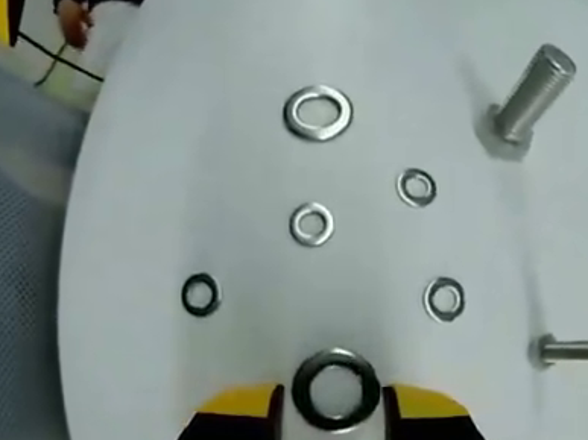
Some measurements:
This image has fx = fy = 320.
1. Depth of the point at 452,75 from the viewer?
16.6 centimeters
2. Depth of the point at 373,99 from the viewer?
16.2 centimeters
3. Depth of the point at 160,164 from the viewer?
16.2 centimeters
4. Depth of the point at 333,55 from the viewer?
17.7 centimeters
5. Depth of the point at 271,266 from the viewer?
13.6 centimeters
